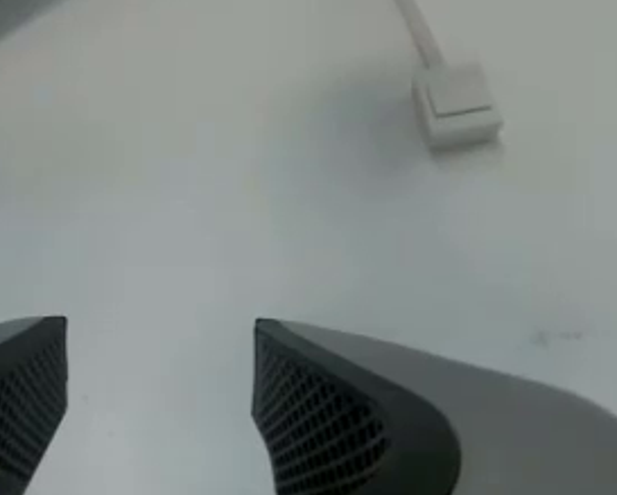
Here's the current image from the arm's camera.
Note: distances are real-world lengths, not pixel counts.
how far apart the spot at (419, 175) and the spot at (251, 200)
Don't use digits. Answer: Eight inches.
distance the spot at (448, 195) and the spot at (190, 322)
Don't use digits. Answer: Thirteen inches.
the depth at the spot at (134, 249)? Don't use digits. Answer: Eighteen inches.
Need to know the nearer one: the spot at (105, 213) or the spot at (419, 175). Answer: The spot at (419, 175).
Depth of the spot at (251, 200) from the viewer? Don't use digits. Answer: Eighteen inches.
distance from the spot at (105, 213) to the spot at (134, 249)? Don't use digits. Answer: Four inches.
